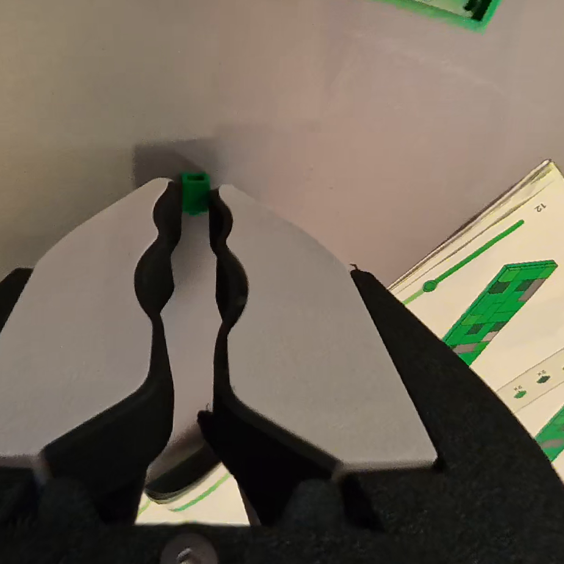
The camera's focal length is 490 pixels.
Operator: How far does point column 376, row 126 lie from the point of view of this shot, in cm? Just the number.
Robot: 15
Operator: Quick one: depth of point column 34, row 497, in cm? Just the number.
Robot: 6
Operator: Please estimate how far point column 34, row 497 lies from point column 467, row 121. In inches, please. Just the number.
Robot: 6
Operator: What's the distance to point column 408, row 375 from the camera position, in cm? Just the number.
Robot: 8
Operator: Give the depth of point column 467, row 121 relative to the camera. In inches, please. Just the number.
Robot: 6
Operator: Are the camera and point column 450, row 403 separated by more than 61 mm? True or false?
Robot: True.
